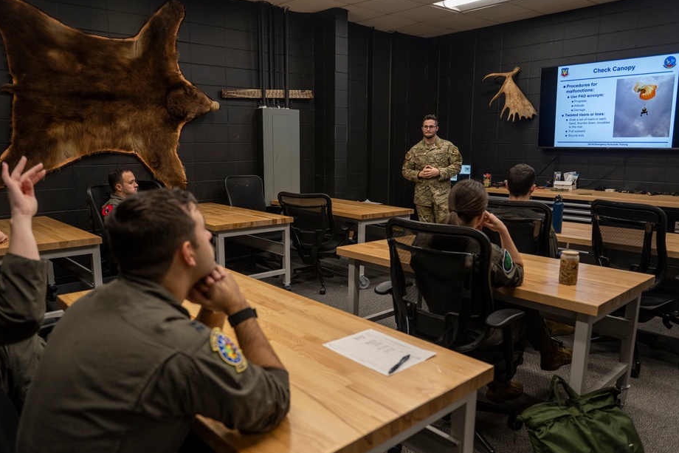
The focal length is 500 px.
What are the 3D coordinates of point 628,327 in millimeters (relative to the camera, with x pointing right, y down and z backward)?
(1446, 503, -2510)

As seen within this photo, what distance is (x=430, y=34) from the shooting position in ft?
23.1

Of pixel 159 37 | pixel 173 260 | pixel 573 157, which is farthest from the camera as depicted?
pixel 573 157

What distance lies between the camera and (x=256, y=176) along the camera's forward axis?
5568 mm

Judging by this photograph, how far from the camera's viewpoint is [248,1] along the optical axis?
5.45 metres

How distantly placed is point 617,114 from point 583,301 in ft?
14.4

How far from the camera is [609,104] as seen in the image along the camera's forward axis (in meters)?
5.57

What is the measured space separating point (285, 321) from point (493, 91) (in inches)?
230

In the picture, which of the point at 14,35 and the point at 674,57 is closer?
the point at 14,35

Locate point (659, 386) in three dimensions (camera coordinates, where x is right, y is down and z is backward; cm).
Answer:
(181, 90, -283)

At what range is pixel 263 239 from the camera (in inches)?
184

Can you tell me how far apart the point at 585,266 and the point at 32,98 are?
14.7ft

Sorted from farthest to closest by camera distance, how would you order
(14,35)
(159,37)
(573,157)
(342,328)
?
1. (573,157)
2. (159,37)
3. (14,35)
4. (342,328)

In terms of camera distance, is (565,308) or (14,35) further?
(14,35)

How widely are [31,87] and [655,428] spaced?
199 inches

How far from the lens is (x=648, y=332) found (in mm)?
3410

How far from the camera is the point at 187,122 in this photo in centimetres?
522

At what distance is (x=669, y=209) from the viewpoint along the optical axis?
4830 millimetres

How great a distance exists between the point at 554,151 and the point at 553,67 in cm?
99

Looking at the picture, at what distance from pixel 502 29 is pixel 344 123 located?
2439 millimetres

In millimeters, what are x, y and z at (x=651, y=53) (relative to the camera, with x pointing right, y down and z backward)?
(3280, -1817, -5310)

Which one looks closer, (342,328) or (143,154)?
(342,328)

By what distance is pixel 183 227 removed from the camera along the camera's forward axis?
1.06 m
